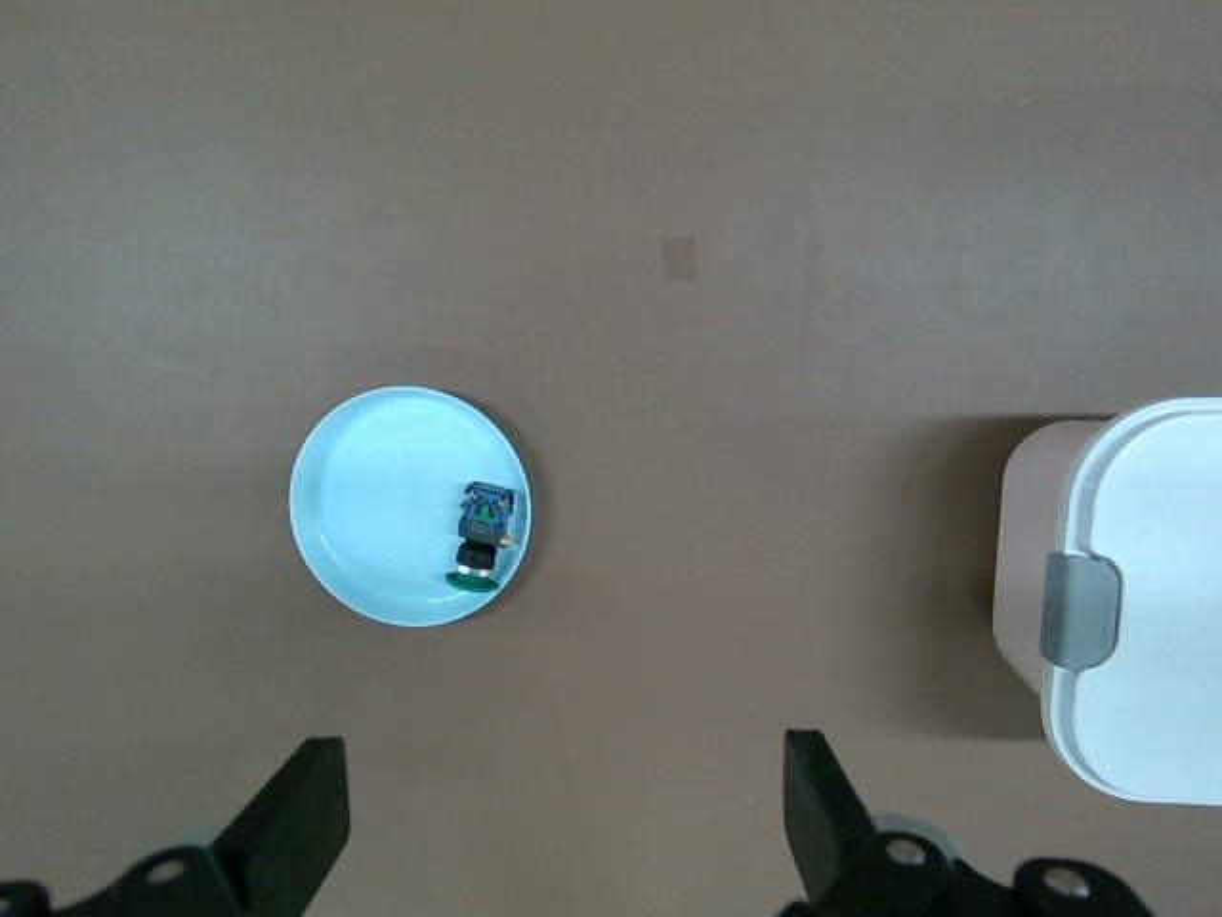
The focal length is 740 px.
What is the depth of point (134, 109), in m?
0.539
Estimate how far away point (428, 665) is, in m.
0.592
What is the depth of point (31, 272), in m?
0.559
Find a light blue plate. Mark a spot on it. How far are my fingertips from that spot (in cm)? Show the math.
Where the fingertips would meet: pixel (570, 746), depth ≈ 16.4 cm
Light blue plate: pixel (384, 469), depth ≈ 56.8 cm
Forward = object depth − fingertip depth = 56.8 − 16.4 = 40.4 cm
Right of the fingertips ≈ -16.8 cm
Down from the fingertips ≈ -6.1 cm
Total distance = √(forward² + right² + down²) = √(40.4² + (-16.8)² + (-6.1)²) = 44.2 cm
